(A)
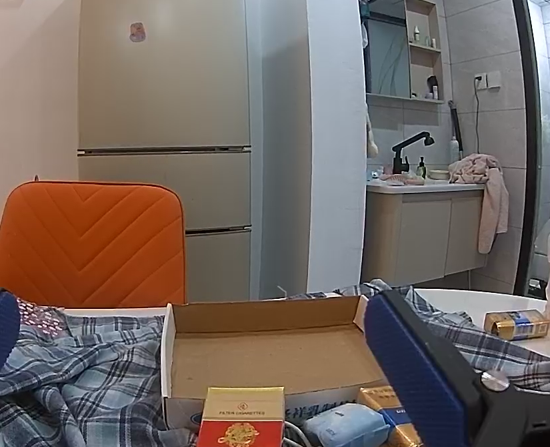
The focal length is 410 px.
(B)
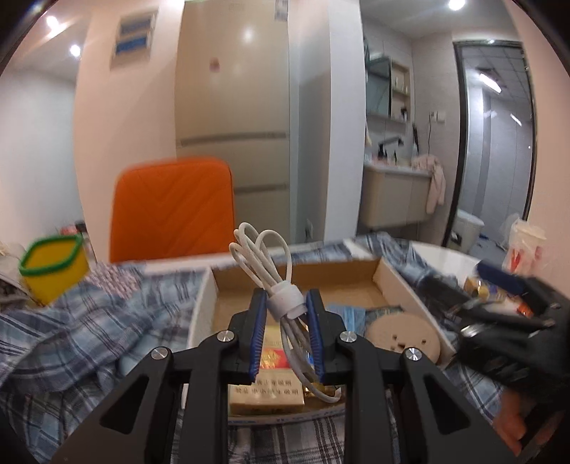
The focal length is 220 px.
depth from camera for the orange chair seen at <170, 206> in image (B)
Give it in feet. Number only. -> 1.4
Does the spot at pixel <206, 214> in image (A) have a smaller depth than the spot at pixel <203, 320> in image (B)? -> no
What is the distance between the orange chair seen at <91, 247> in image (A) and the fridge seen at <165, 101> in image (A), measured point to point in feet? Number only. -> 2.1
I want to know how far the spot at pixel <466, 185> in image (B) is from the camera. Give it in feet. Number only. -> 6.7
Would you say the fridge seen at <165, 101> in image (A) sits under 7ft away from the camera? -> yes
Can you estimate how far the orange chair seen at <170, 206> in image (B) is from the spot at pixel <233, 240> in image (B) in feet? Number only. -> 0.5
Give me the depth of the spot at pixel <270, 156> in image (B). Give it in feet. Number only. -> 3.1
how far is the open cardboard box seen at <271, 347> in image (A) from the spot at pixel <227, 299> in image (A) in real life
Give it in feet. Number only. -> 2.8
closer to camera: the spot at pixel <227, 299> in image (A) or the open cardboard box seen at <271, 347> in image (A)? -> open cardboard box seen at <271, 347> in image (A)
